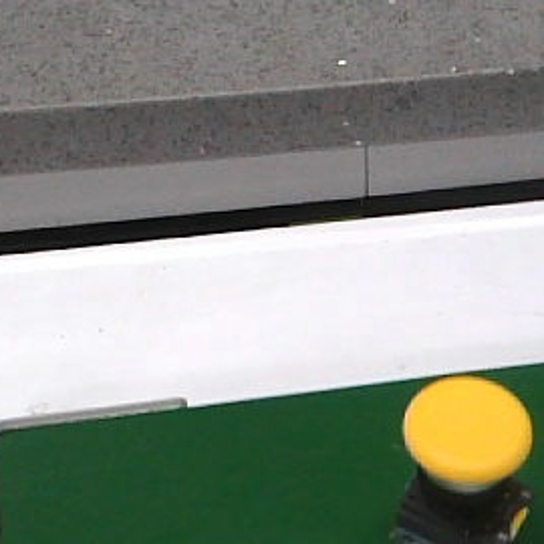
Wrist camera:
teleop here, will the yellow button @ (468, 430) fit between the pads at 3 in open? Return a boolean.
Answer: true
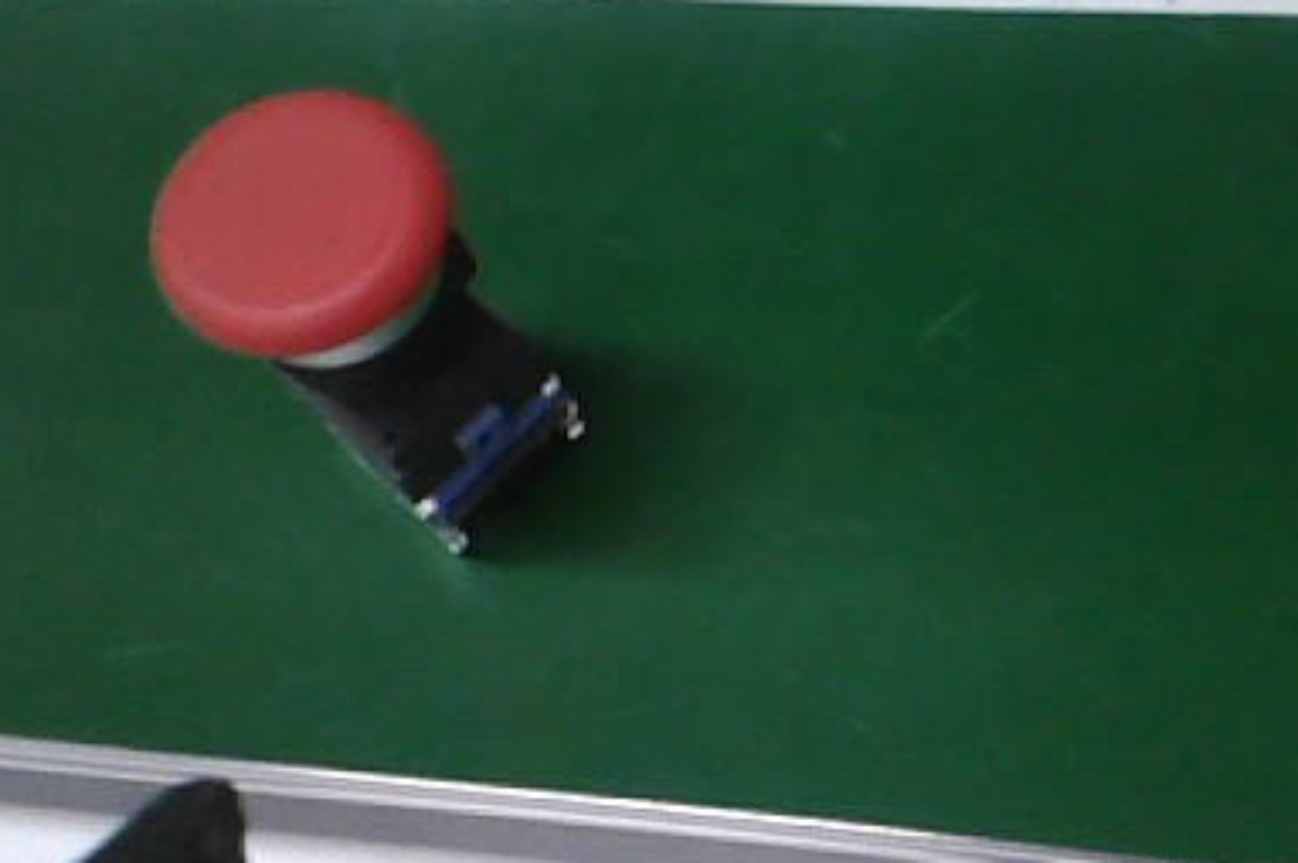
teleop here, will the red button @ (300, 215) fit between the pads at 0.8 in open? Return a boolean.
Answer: false
